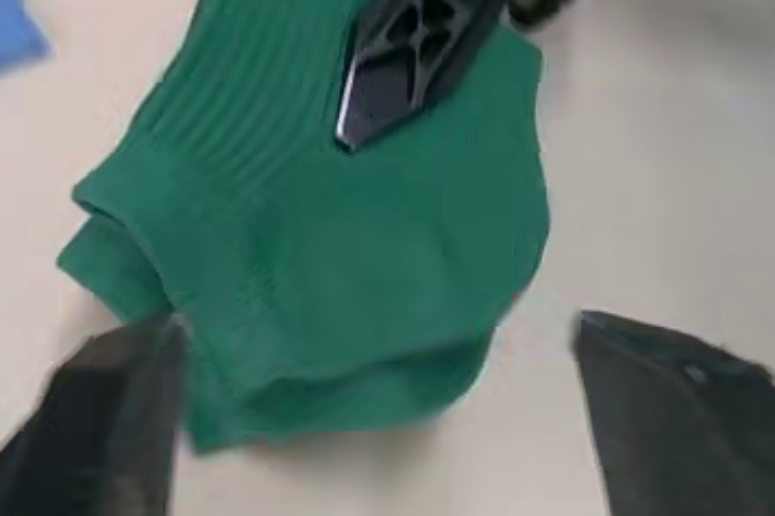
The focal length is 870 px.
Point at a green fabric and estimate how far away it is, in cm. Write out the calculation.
Position in the image: (342, 284)
Opposite edges: (135, 120), (500, 320)
Span in pixels = sqrt((500 - 135)**2 + (320 - 120)**2) = 416 px
Actual span ~ 9.1 cm
Depth = focal length * actual span / span in pixels = 870 * 9.1 / 416 = 19.0 cm
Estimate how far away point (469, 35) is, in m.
0.202
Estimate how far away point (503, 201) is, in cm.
19.2
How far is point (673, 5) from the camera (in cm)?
36.1
